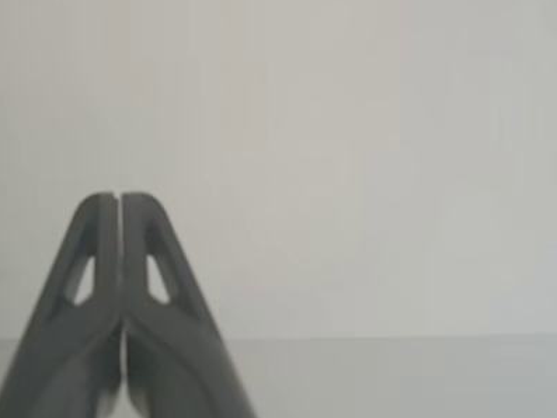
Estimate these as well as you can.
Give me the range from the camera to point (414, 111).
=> 704 millimetres
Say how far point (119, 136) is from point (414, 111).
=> 292 millimetres
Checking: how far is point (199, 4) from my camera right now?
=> 618 millimetres
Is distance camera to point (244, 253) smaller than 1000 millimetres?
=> yes
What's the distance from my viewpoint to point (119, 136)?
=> 691 millimetres
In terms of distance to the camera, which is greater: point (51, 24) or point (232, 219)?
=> point (232, 219)
